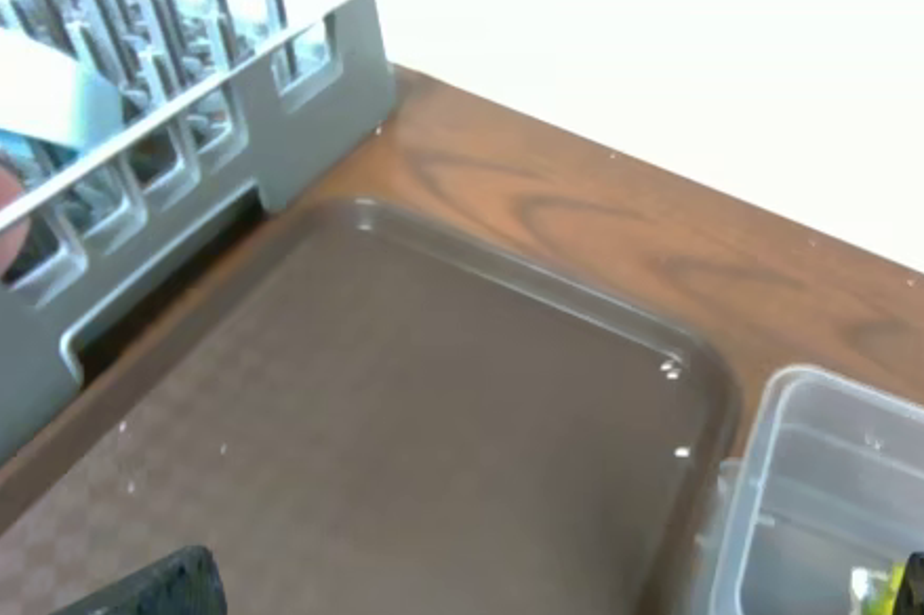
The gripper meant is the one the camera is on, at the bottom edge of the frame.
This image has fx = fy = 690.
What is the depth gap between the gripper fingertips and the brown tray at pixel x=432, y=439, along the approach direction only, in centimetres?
24

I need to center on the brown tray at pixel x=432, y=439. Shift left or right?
left

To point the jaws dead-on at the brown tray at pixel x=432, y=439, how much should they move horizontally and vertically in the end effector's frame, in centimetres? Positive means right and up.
-6, -12

